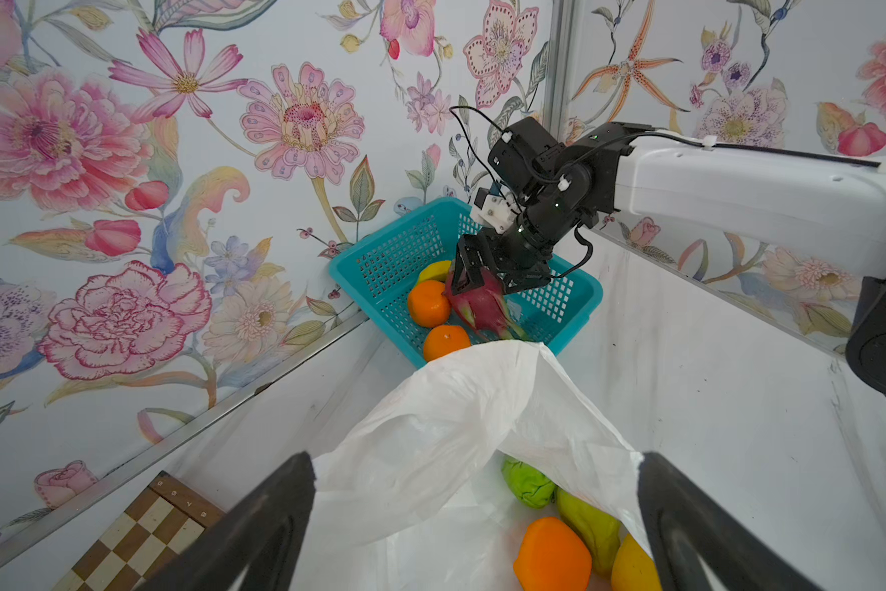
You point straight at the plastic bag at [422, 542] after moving 5.7 cm left and 31.7 cm down.
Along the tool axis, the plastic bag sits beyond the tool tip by 15.1 cm.
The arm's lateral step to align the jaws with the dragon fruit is 0.9 cm right.
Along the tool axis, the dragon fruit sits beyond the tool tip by 37.1 cm.
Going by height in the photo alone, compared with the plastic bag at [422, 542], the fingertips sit higher.
